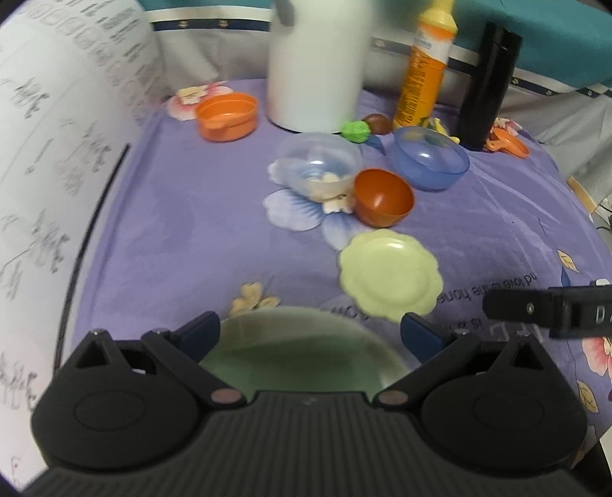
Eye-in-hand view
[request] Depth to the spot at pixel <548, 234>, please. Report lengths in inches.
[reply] About 12.0 inches.
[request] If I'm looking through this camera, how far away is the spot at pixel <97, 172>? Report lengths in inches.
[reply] About 10.7 inches.
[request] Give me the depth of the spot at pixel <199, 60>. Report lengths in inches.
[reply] About 16.7 inches.
